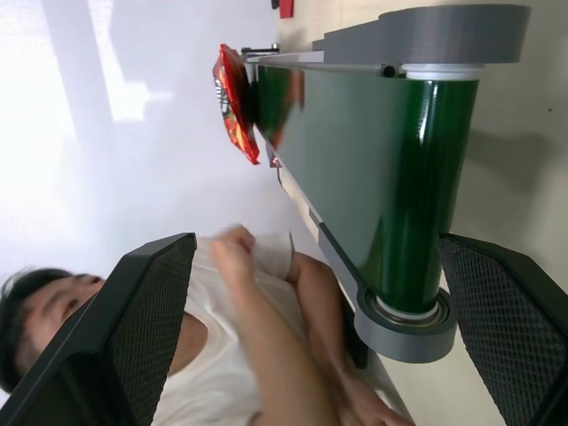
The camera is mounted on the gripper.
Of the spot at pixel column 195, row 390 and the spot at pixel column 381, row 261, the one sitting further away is the spot at pixel column 195, row 390.
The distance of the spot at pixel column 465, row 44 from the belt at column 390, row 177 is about 0.036 m.
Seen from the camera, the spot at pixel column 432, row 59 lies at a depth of 0.080 m.
